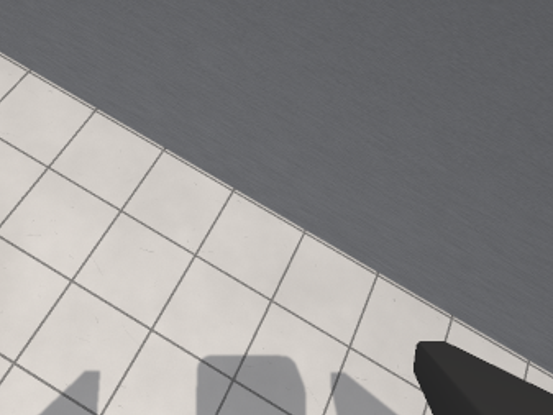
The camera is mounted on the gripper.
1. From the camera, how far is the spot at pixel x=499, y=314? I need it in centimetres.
roughly 134.4 cm
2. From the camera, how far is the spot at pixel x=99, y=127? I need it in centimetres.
roughly 41.2 cm
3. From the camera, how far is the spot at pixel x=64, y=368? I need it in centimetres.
roughly 33.8 cm
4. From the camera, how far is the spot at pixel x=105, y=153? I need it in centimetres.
roughly 40.5 cm
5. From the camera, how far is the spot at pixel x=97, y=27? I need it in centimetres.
roughly 133.5 cm
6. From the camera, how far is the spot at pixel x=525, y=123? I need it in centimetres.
roughly 163.1 cm
